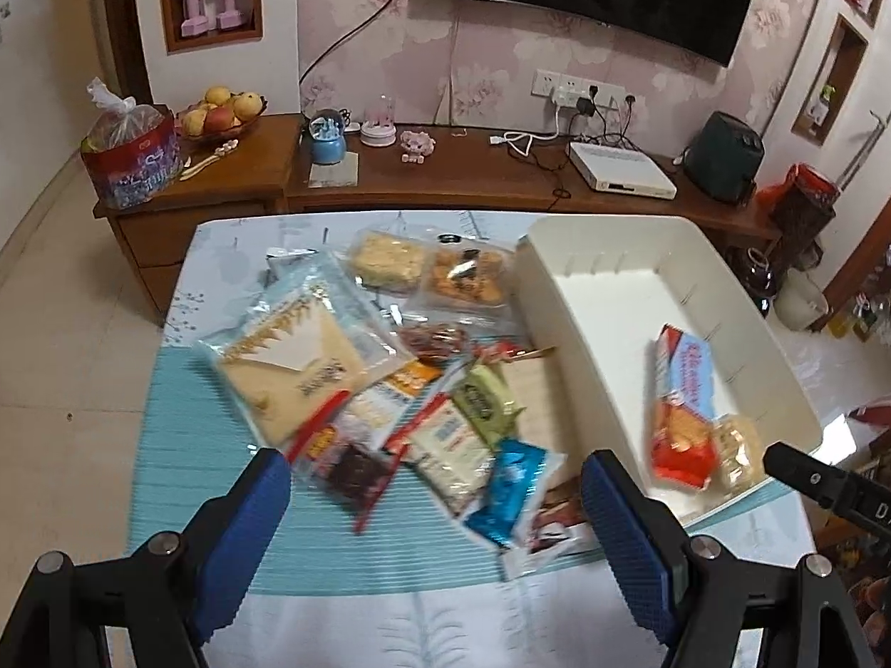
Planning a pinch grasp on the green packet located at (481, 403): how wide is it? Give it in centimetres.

4.3

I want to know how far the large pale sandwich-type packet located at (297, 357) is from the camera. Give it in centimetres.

33.7

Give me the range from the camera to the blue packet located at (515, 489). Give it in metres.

0.307

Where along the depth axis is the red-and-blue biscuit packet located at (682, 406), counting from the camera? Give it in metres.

0.348

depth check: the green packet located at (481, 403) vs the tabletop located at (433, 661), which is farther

green packet

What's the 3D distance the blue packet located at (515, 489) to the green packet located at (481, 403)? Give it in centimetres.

7.5

